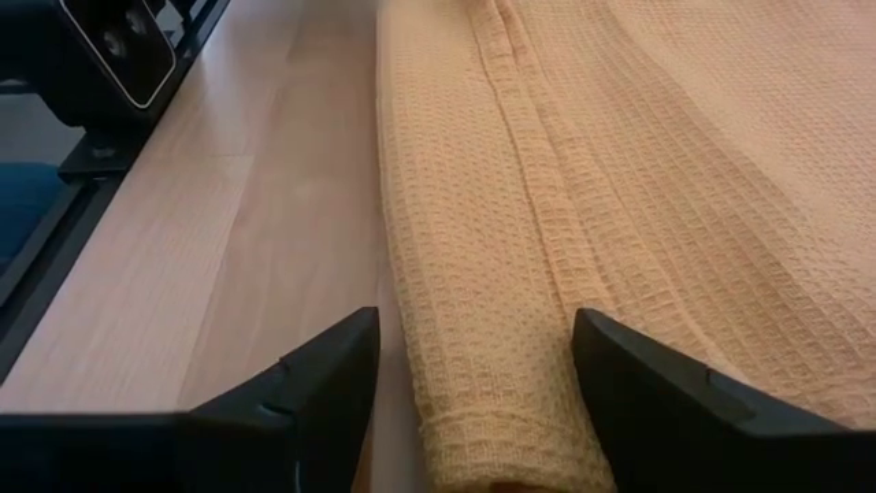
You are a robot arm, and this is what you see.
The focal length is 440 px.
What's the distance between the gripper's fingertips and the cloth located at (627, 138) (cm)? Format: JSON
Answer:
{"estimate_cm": 9.6}
